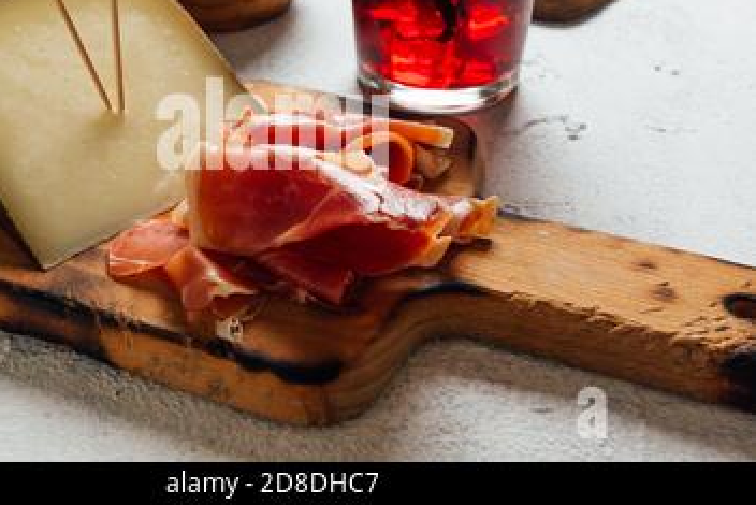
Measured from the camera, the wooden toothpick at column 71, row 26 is 691mm away.
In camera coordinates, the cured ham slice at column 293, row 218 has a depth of 630mm.
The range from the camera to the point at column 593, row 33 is 834mm.
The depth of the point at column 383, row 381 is 612mm.
